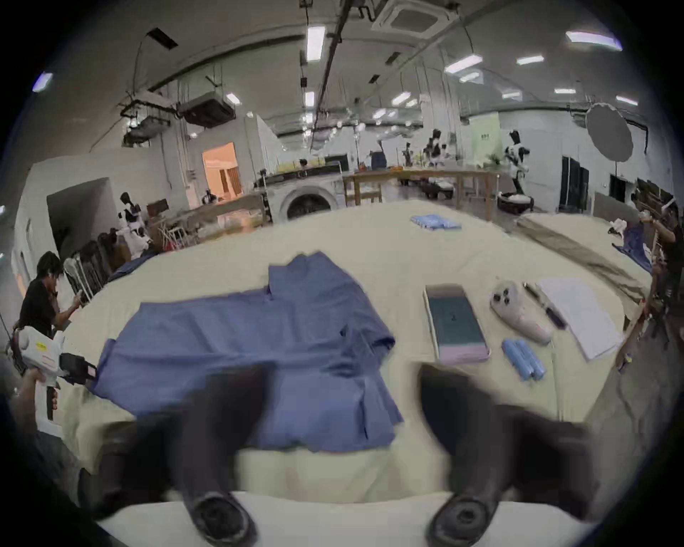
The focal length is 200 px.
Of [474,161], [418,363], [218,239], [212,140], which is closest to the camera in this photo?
[418,363]

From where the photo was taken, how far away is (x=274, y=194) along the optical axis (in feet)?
4.58

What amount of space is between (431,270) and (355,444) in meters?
0.37

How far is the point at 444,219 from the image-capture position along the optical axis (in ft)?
2.29

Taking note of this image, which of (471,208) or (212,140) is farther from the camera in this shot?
(212,140)

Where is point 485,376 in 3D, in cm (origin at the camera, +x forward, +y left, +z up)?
(19.3, -18.1, -13.0)

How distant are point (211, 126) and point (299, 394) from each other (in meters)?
7.29

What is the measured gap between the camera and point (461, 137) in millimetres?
4848

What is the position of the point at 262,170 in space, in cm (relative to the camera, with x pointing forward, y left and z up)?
(256.9, 115.6, 150.2)

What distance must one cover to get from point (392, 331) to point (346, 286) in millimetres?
136

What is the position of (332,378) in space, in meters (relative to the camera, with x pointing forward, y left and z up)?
(0.232, 0.012, -0.131)

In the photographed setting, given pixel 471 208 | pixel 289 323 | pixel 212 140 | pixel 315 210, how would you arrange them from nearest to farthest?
pixel 289 323 < pixel 315 210 < pixel 471 208 < pixel 212 140

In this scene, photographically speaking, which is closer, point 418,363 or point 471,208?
point 418,363

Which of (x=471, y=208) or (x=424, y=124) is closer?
(x=471, y=208)

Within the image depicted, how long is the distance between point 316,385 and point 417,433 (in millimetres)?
131

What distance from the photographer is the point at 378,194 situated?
2556 mm

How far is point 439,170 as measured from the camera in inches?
59.19

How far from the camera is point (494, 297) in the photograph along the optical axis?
0.28 meters

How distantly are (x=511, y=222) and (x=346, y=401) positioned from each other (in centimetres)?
341.9

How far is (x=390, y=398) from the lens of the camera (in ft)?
0.63

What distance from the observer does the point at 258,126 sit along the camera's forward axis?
4.79 metres

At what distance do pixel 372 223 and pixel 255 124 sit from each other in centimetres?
647.1

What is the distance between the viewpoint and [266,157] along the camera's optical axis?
5.52m
